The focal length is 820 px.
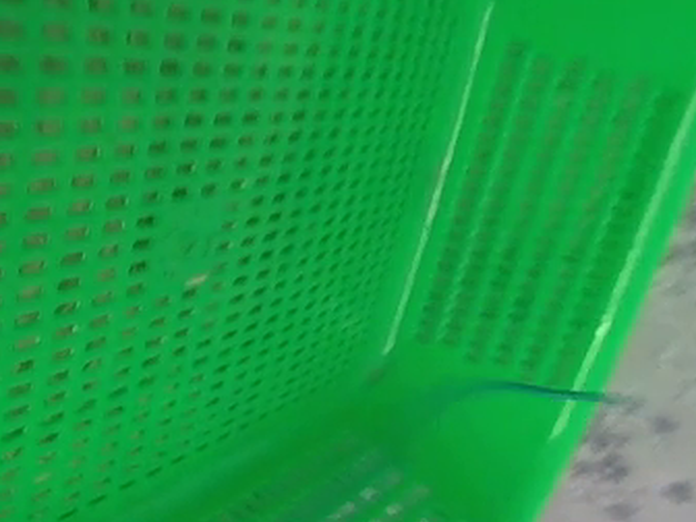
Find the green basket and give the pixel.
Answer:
(42, 220)

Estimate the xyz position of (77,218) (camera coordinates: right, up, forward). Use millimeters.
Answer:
(-64, 10, 188)

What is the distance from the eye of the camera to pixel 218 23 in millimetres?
204

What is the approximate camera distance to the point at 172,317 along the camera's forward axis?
0.766 feet

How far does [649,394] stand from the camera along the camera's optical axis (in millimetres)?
369

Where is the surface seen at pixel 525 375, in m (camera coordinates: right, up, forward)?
(0.073, -0.048, 0.338)

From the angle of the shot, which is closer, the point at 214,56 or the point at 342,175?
the point at 214,56

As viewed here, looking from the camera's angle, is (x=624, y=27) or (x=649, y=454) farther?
(x=649, y=454)

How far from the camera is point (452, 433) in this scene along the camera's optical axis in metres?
0.348

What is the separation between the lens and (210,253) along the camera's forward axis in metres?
0.237

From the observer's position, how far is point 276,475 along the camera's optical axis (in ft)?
1.006

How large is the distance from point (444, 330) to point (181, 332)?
0.455 ft

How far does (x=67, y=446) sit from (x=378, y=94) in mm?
155

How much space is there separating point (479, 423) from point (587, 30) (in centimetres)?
16.1

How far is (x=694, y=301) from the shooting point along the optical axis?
348 millimetres

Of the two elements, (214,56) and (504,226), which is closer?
(214,56)

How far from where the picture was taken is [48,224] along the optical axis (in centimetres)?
18.2

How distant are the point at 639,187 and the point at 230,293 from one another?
0.158 metres
